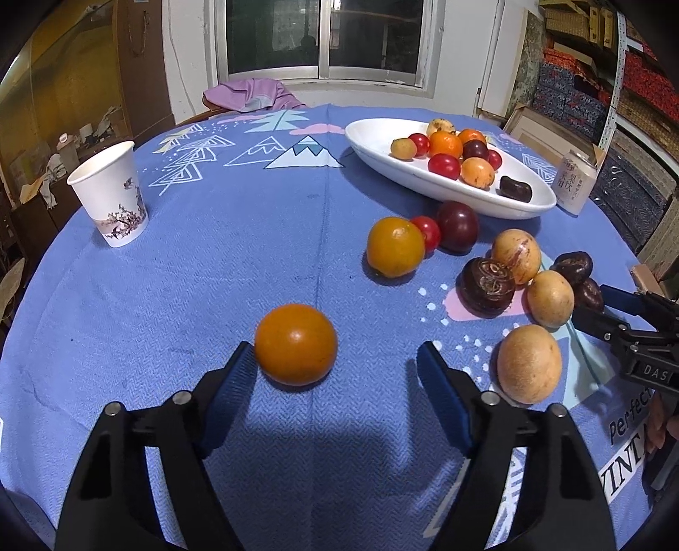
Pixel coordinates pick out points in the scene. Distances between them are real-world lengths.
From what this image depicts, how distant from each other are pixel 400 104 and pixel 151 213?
135.4 centimetres

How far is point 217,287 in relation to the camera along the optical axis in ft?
0.520

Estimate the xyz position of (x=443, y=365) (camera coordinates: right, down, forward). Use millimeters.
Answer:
(42, 33, 91)

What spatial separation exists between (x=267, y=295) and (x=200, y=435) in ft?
0.342

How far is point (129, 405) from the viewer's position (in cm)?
9.9

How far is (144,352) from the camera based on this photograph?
122mm

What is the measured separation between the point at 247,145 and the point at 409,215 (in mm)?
255

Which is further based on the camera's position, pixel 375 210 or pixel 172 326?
pixel 375 210

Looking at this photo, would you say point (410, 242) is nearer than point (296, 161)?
Yes

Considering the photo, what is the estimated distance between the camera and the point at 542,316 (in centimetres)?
13.7

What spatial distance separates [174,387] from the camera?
0.112 m

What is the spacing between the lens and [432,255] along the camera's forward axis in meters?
0.184

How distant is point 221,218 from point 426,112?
543 mm

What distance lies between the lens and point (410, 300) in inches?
6.18

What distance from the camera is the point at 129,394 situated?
4.05 inches

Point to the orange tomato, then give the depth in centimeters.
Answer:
[296, 344], 10.1 centimeters

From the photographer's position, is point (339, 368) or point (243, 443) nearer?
point (243, 443)

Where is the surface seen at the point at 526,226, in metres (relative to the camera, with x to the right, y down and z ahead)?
(0.207, -0.058, 0.224)
